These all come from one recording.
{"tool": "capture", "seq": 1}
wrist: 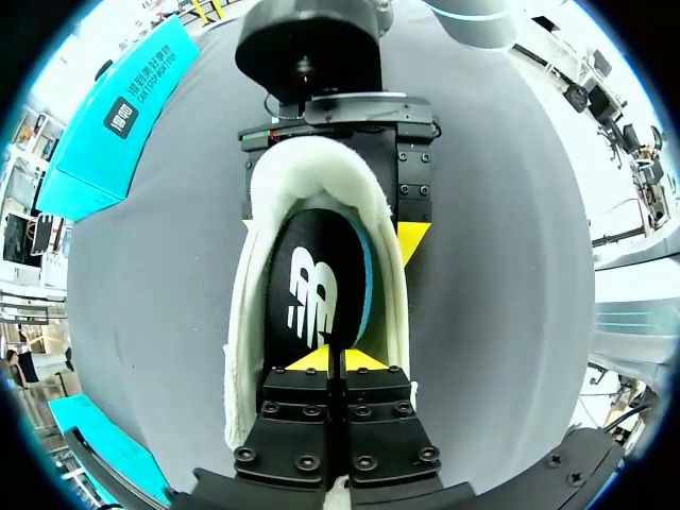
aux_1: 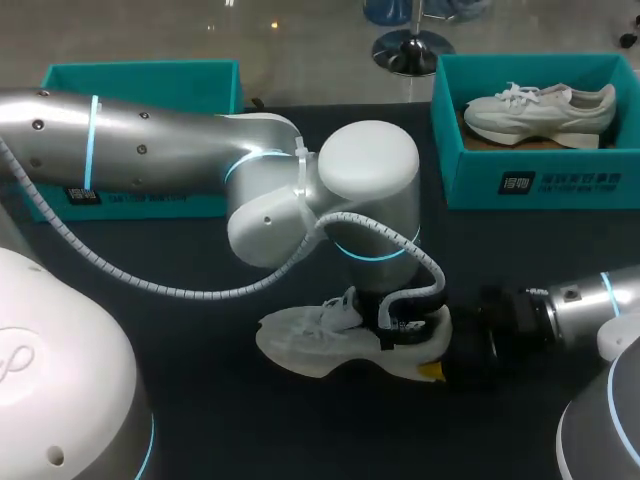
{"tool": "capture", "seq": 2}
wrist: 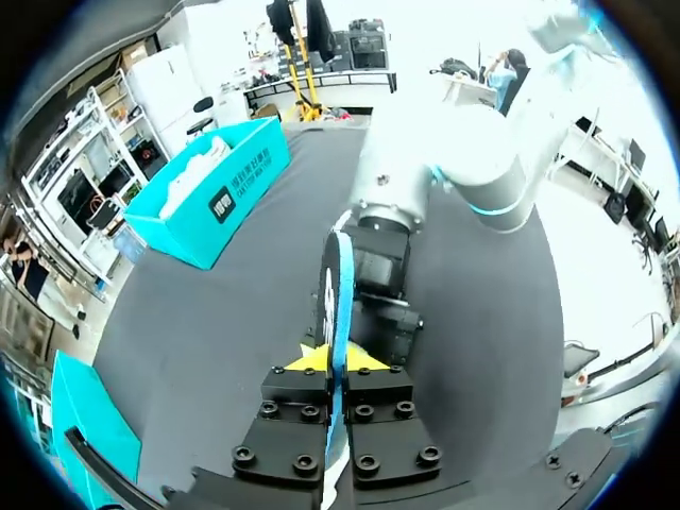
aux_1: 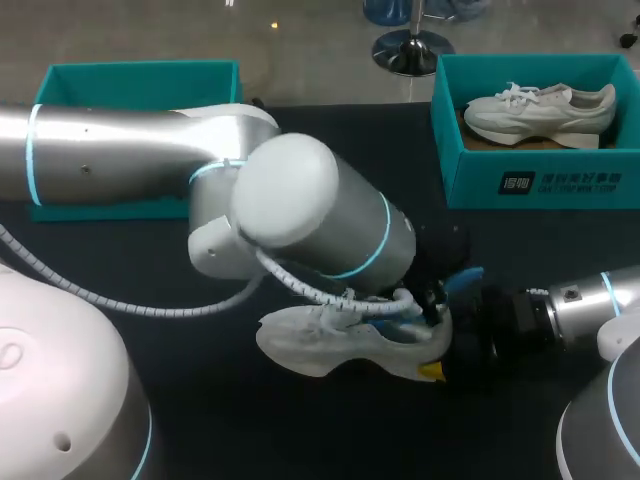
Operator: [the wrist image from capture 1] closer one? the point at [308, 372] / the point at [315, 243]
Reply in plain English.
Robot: The closer one is the point at [308, 372].
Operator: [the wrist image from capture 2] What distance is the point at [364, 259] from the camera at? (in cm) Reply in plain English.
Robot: 19.2 cm.
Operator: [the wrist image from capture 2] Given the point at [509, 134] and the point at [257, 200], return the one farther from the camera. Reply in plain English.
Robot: Looks like the point at [257, 200].
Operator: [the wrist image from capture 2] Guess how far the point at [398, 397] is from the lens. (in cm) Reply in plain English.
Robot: The depth is 7.1 cm.
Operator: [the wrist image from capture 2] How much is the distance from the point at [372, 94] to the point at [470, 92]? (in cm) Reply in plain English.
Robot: Roughly 123.6 cm in a straight line.
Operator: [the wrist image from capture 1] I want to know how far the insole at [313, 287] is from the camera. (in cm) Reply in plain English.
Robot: Roughly 11.3 cm from the viewpoint.
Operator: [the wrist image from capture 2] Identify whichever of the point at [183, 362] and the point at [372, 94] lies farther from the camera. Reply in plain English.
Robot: That would be the point at [372, 94].
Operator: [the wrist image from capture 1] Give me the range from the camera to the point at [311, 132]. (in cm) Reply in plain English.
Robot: Maybe 13.4 cm.
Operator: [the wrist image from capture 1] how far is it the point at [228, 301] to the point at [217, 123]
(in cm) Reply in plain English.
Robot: Around 20.6 cm, point to point.
